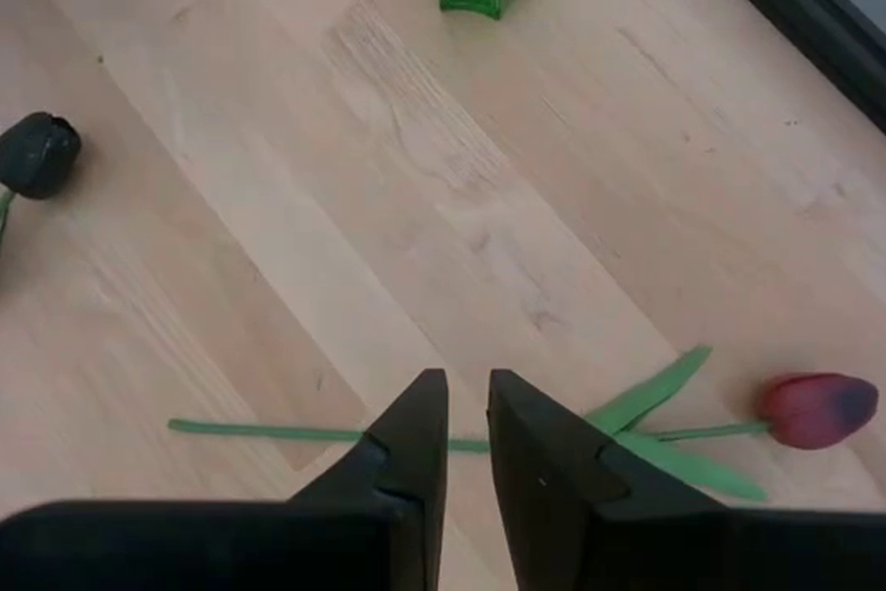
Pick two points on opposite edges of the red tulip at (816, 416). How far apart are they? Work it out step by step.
Real span ≈ 3.4 cm
Edges: (816, 372), (816, 449)
Span in the image = 449 - 372 = 77 px
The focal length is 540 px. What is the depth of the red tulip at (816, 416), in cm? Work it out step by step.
Depth = focal length · real span / span in the image = 540 · 3.4 / 77 = 23.8 cm
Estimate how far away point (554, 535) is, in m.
0.068
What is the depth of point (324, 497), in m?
0.058
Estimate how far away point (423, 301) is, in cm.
28.0
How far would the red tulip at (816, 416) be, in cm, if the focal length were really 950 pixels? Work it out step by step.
Depth = focal length · real span / span in the image = 950 · 3.4 / 77 = 41.9 cm
